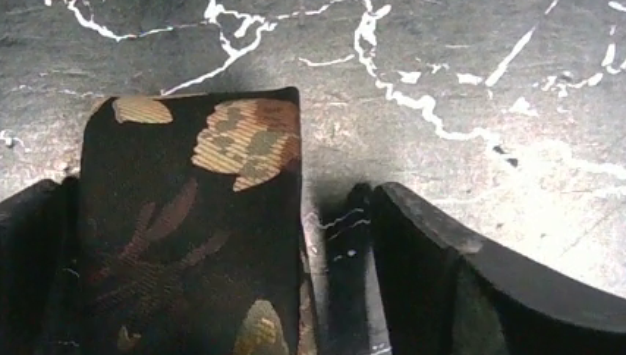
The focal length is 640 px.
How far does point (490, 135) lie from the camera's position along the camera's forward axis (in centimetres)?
16.3

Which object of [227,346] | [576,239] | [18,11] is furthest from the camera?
[576,239]

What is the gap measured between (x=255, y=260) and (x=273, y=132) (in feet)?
0.073

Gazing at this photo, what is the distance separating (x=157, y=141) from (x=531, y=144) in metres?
0.098

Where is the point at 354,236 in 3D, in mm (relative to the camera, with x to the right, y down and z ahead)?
(10, 14, 160)

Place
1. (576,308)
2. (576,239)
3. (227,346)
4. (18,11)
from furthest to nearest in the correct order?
(576,239) > (18,11) > (227,346) > (576,308)

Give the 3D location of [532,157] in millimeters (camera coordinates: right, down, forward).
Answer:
(54, -5, 165)

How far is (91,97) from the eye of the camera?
0.492ft

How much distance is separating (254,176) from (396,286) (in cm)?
4.2

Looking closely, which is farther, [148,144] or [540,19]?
[540,19]

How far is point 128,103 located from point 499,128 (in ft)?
0.307

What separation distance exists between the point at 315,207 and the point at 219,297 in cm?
5.9

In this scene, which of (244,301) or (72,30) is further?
(72,30)

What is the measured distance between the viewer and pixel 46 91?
14.9cm

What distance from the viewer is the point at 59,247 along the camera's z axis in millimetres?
145

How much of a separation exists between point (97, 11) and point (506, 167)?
4.27 inches

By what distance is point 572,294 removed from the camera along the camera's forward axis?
0.085 m

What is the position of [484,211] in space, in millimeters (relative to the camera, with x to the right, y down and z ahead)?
(42, 8, 164)

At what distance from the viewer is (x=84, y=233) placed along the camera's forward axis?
0.348 feet

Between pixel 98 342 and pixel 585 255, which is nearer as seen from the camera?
pixel 98 342

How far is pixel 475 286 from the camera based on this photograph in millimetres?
89

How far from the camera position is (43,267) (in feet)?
0.430

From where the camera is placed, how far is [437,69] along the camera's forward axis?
0.526ft
